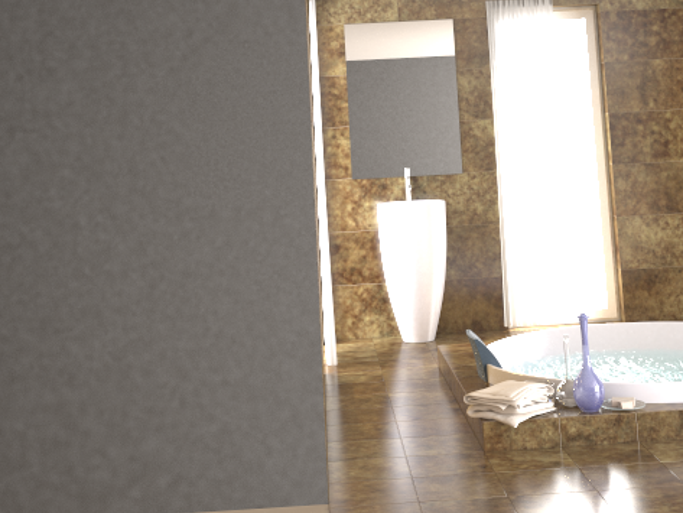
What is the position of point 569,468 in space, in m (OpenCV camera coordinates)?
(0.91, 0.82, 5.32)

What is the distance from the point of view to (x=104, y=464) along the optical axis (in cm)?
501

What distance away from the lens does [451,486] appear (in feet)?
17.0

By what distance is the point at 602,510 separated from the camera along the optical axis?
4759mm

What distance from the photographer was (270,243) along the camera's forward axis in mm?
4949

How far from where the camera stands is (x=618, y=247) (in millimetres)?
8841

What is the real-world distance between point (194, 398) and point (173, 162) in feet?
2.90

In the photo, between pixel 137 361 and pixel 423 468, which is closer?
pixel 137 361

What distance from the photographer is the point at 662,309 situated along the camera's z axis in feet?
29.1

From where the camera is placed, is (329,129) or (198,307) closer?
(198,307)

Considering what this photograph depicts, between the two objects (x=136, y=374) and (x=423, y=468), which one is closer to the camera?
(x=136, y=374)

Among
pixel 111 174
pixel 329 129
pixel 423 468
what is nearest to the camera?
pixel 111 174

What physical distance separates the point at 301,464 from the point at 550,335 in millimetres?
2750

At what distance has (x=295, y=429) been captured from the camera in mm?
5017

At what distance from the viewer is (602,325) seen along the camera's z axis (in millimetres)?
7508

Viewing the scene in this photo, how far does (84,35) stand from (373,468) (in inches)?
84.4

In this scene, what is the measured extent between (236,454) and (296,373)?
1.21ft

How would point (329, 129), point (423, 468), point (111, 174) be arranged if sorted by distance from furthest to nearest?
point (329, 129), point (423, 468), point (111, 174)

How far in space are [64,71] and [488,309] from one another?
15.1ft

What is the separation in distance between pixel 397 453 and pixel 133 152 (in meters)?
1.81

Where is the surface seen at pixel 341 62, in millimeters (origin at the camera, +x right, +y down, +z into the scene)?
(-2, -1333, 8679)

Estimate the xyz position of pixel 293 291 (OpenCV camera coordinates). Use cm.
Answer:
(-18, 12, 497)

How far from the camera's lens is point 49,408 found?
16.4 ft
